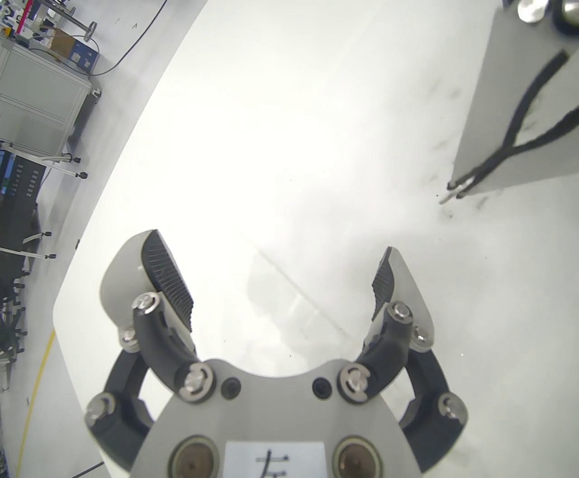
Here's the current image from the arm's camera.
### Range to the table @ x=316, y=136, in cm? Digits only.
16.5

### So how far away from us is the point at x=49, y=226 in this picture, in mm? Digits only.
2532

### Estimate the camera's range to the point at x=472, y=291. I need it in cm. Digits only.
11.7

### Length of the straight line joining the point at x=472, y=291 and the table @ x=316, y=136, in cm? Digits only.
14.4

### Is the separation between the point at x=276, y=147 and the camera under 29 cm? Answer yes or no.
Yes

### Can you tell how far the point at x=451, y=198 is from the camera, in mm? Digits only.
124

